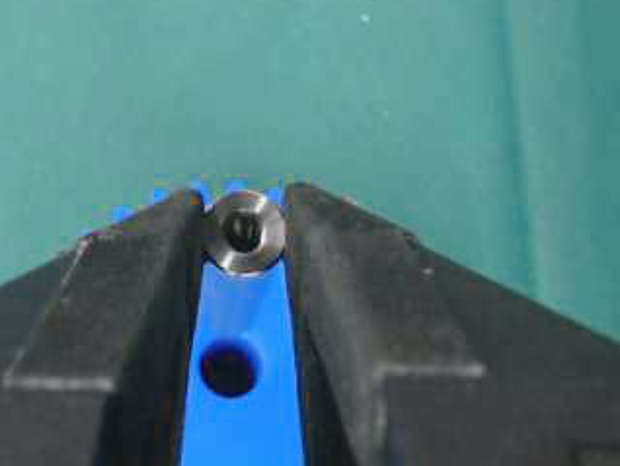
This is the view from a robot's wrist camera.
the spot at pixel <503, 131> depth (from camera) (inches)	13.0
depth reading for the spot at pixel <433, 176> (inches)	12.7
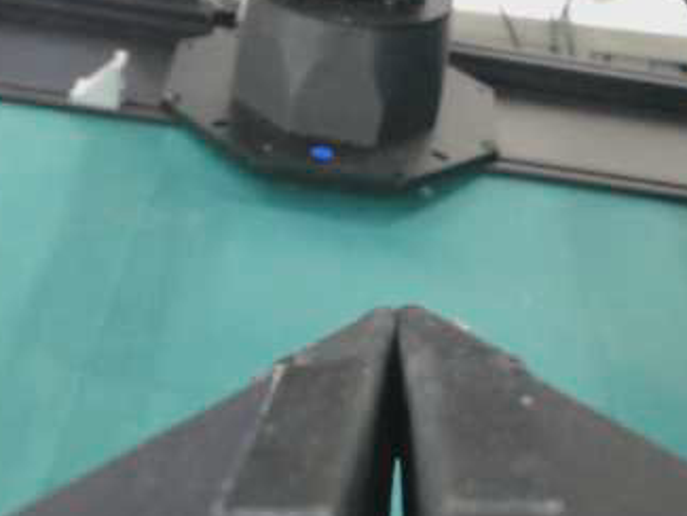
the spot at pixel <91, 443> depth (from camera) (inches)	21.8
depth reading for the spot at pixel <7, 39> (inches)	35.1
